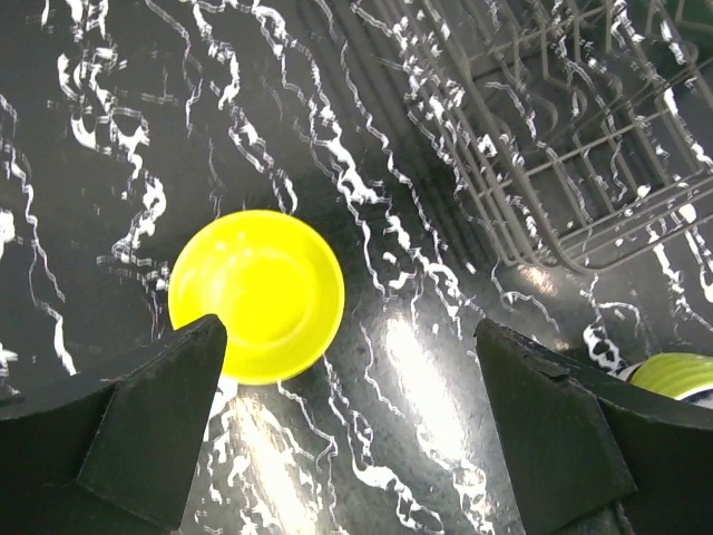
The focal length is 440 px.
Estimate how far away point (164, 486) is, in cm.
10.0
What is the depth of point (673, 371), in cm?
28.6
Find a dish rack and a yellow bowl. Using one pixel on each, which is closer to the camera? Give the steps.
Dish rack: pixel (570, 106), depth ≈ 39.9 cm
Yellow bowl: pixel (259, 268), depth ≈ 32.5 cm
Compare the depths: 32.5 < 39.9
Closer to the camera: yellow bowl
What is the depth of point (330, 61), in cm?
37.1
